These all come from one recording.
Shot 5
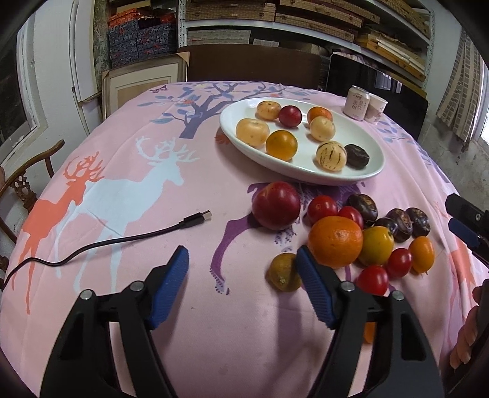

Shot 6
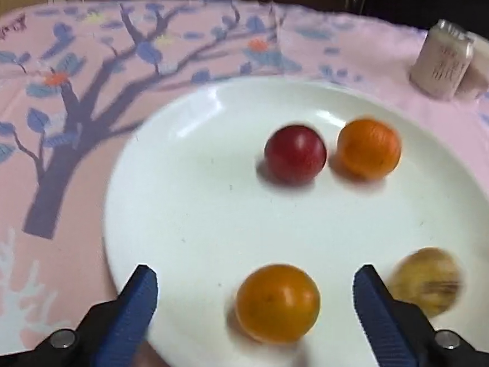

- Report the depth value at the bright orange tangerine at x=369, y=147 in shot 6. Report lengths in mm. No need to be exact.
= 219
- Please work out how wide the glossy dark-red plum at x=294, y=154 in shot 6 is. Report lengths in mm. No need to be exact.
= 40
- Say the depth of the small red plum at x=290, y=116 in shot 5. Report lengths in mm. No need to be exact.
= 274
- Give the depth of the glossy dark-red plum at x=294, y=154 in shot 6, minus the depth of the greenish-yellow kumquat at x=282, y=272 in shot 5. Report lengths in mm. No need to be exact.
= 90
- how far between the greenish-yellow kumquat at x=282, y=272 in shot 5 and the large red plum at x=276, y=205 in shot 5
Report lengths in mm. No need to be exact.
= 52
